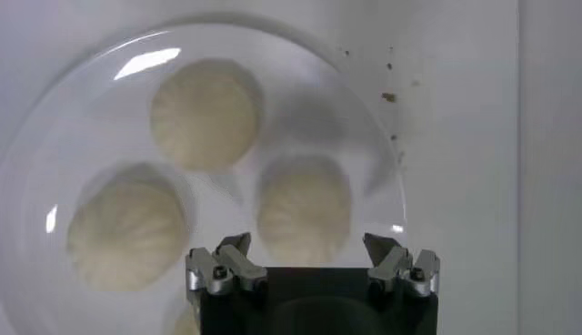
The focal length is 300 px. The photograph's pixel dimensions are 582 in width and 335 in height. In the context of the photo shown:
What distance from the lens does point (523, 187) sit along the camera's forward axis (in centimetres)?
29.1

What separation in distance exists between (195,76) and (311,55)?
0.309ft

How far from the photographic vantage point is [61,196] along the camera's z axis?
0.731 ft

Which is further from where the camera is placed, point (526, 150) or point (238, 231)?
point (526, 150)

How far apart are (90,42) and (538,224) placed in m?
0.43

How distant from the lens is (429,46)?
0.27 m

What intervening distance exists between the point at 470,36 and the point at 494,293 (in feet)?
0.81

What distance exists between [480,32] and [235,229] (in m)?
0.28

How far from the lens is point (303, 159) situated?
0.822ft

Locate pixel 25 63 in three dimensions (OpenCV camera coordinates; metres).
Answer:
(-0.197, -0.077, 0.216)

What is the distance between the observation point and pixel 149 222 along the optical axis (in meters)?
0.23

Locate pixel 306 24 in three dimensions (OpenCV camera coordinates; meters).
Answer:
(0.010, -0.120, 0.246)

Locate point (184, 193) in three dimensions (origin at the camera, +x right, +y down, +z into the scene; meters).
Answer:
(-0.088, 0.020, 0.237)

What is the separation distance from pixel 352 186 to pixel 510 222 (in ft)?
0.56

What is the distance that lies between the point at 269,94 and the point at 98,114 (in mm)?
130

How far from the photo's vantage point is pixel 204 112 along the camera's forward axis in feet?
0.77

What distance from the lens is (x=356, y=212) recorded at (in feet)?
0.85

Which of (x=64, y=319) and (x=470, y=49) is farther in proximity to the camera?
(x=470, y=49)

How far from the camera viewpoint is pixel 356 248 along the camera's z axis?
0.26 m

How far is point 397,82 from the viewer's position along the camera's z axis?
262 millimetres
